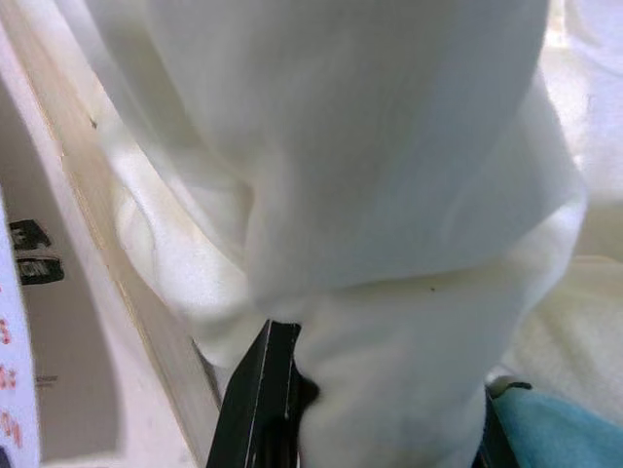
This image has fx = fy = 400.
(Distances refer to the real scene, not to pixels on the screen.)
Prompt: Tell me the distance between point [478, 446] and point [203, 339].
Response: 2.8 in

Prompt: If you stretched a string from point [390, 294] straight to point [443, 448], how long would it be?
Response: 1.0 in

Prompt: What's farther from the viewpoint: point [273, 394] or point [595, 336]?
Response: Point [595, 336]

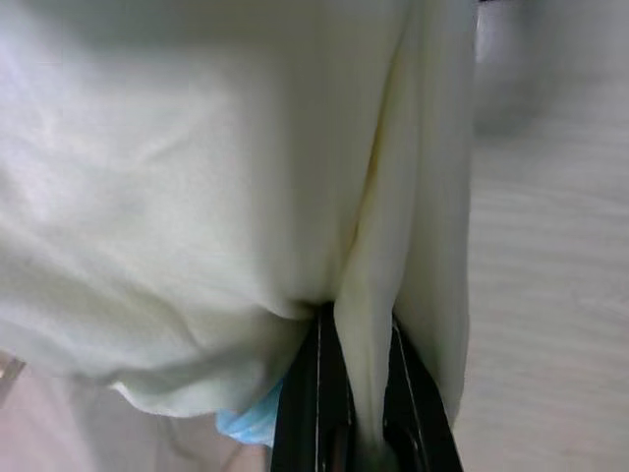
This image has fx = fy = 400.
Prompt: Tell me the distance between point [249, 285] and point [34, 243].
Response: 1.8 in

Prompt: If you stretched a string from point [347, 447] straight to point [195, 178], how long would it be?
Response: 2.0 in

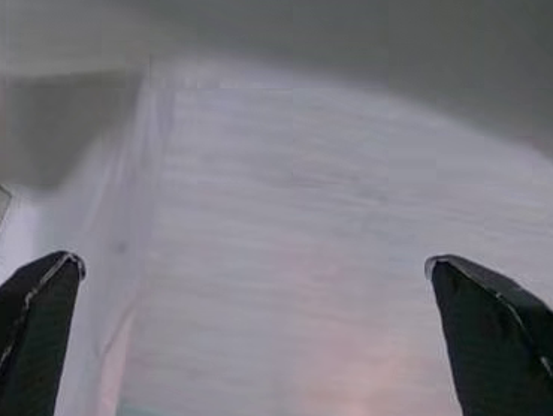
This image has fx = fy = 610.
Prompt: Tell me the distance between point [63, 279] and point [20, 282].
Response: 0.4 in

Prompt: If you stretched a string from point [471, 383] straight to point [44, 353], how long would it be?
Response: 2.7 in

